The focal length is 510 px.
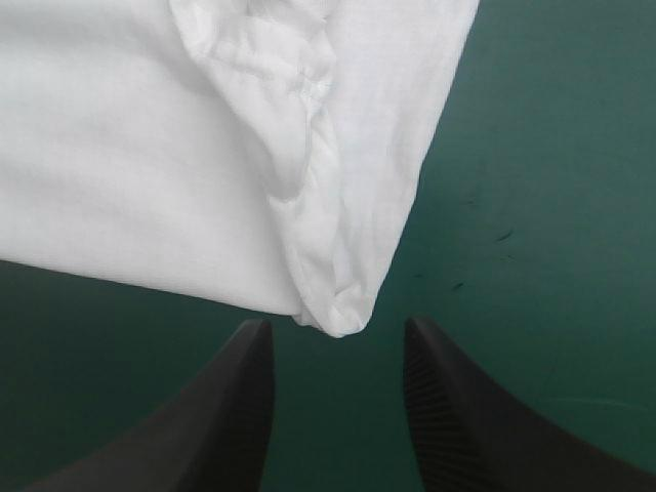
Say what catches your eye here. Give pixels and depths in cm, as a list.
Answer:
- T-shirt [155, 154]: 24.2 cm

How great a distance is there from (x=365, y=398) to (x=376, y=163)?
120mm

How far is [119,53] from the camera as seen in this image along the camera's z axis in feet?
0.77

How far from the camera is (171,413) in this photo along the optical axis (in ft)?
0.26

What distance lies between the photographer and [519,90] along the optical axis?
0.23m

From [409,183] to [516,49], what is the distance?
0.07m

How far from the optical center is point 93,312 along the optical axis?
263mm

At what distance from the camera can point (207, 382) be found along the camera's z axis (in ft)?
0.29

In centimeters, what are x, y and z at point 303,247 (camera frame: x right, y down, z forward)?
(-1.1, 1.2, 23.6)

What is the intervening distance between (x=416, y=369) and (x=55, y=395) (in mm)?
243

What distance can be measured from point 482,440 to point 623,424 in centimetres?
22.5

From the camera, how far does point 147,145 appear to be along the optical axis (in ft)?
0.79

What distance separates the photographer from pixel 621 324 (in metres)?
0.24

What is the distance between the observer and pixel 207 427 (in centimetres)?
7.6

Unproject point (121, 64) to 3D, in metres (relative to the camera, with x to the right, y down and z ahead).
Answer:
(-0.095, -0.073, 0.235)
